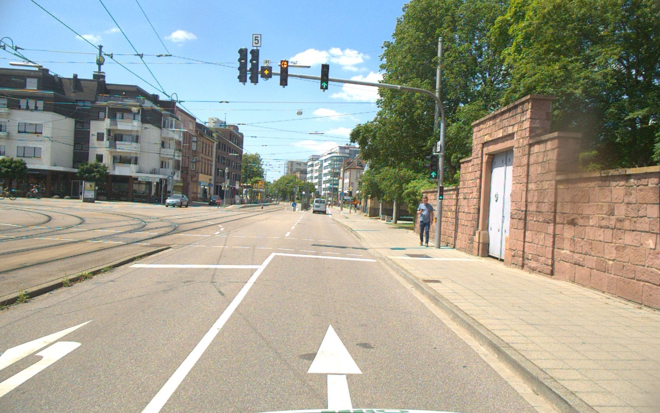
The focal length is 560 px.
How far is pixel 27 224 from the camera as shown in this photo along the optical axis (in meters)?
22.0

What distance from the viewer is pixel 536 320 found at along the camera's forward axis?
264 inches

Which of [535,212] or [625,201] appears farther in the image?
[535,212]

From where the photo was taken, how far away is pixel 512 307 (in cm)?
753

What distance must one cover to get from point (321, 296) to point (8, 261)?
7.01m

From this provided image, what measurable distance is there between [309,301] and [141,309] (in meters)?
2.41

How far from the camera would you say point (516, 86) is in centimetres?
1956

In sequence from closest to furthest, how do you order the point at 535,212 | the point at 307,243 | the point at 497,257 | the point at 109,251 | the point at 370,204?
1. the point at 535,212
2. the point at 109,251
3. the point at 497,257
4. the point at 307,243
5. the point at 370,204

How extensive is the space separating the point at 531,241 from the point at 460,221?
6282mm

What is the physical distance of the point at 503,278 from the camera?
1043 cm

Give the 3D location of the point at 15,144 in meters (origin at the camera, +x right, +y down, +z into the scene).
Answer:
(-39.34, -6.87, 68.22)

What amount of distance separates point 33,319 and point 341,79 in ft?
46.6

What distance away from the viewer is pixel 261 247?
16.4m

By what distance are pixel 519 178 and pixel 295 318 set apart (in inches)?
325

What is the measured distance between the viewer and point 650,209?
26.9 ft

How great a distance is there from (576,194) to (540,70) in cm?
909

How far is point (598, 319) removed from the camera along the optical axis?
681cm

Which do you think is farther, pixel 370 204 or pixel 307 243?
pixel 370 204

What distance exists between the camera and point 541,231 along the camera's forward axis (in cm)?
1200

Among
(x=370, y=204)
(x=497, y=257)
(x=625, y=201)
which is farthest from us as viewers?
(x=370, y=204)

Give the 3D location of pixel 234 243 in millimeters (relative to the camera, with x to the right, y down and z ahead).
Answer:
(-3186, 1221, 17608)

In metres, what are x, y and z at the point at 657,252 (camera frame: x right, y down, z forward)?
(4.65, 0.68, 8.02)

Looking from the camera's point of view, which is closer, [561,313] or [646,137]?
[561,313]
